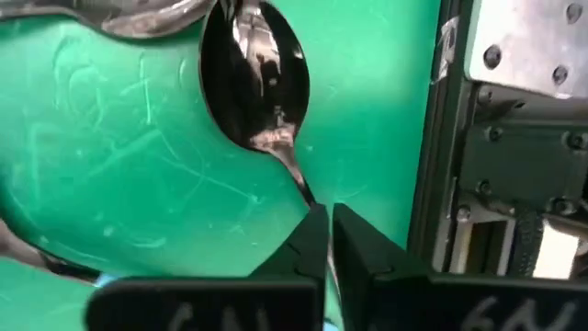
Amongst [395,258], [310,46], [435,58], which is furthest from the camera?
[435,58]

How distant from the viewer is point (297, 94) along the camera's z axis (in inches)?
4.59

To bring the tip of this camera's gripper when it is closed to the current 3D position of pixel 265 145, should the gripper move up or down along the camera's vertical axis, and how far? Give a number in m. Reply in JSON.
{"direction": "up", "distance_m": 0.027}

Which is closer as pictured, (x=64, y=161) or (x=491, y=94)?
(x=64, y=161)

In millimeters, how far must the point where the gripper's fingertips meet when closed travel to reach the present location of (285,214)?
26

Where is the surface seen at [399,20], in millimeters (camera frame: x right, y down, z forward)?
(47, -67, 136)

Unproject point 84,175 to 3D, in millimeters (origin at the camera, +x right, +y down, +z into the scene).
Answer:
(-71, 3, 98)

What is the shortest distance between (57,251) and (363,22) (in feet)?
0.477

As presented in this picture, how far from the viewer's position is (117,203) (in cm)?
10.3

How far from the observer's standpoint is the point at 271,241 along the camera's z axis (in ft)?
0.423

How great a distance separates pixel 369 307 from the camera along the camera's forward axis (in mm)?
65

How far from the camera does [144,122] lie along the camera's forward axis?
103 mm

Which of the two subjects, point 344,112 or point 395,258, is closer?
point 395,258

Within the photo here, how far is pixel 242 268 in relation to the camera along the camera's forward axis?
126 millimetres

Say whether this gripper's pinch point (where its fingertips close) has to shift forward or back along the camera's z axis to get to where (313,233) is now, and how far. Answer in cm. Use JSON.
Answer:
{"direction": "back", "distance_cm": 3.1}

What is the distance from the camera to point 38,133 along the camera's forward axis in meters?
0.091

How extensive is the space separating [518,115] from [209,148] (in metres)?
0.128

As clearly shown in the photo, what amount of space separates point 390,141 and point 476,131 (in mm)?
37

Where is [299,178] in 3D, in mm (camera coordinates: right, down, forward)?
(1, 5, 126)

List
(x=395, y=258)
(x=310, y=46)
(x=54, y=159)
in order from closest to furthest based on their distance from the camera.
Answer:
(x=395, y=258) → (x=54, y=159) → (x=310, y=46)

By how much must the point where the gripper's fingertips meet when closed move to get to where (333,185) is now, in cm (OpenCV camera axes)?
(0.6, -1.0, 2.8)

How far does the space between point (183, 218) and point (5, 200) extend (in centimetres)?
5.2

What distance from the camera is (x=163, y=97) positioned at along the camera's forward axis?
103mm

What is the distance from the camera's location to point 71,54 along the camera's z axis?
91 mm

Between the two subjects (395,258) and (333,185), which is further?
(333,185)

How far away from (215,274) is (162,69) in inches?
3.19

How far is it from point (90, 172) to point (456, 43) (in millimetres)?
163
